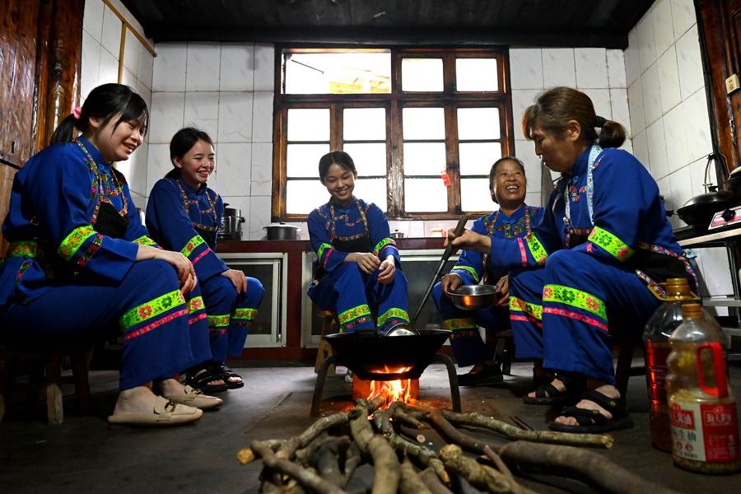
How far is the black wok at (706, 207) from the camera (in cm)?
254.5
